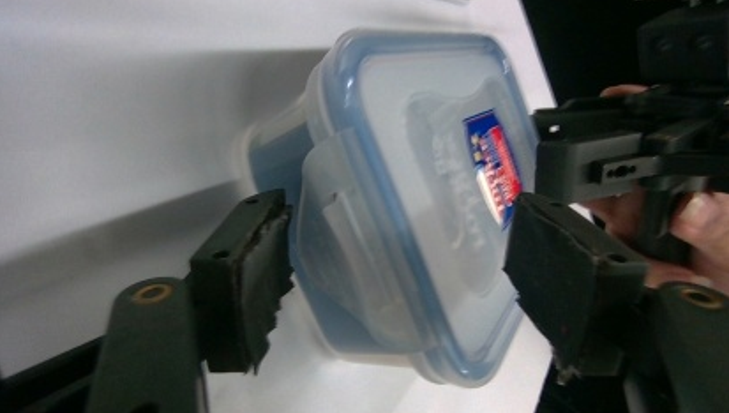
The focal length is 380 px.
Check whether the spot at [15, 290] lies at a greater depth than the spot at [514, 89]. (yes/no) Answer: no
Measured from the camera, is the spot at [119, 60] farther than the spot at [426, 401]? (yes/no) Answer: no
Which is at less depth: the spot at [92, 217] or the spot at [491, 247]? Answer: The spot at [92, 217] sits closer.
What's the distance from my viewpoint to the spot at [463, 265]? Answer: The depth is 9.9 cm.
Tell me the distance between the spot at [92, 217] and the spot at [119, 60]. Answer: It comes to 4.1 cm.
